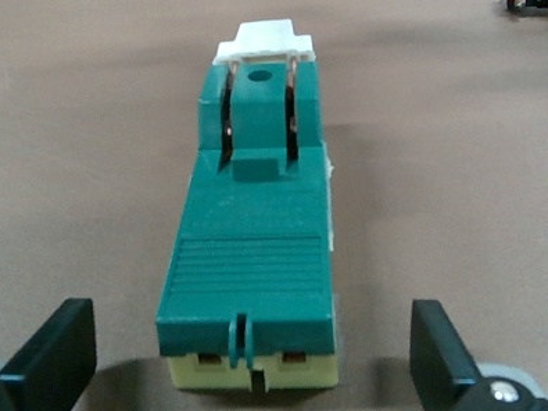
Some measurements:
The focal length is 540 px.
in-plane offset from the tool axis to the white lever located at (269,39) = 4 millimetres to the right; 93 millimetres up.
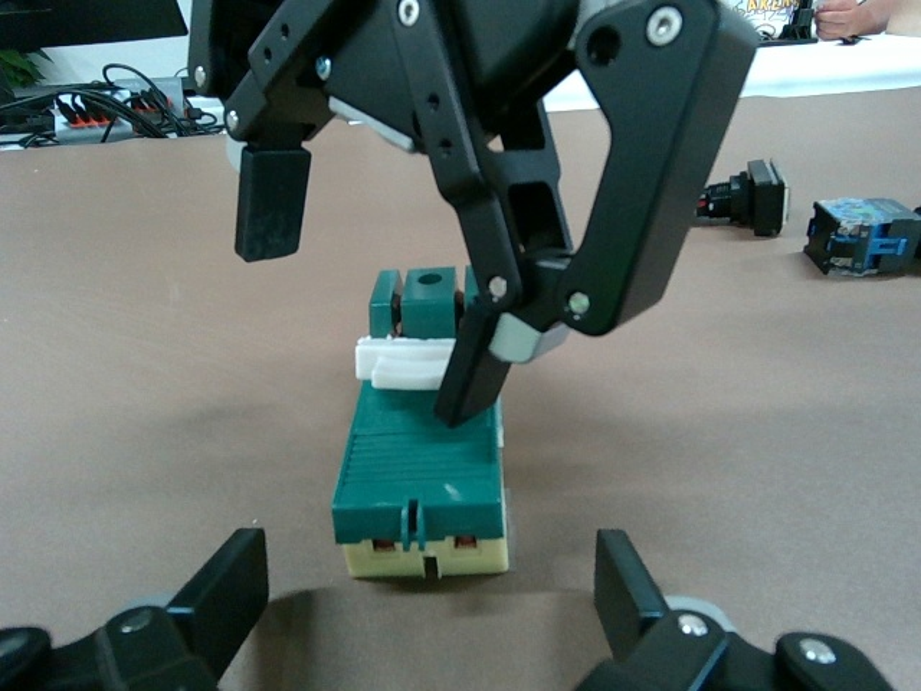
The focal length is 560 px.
in-plane offset from the tool axis to the white lever located at (405,362) = 7 millimetres to the left; 59 millimetres up.
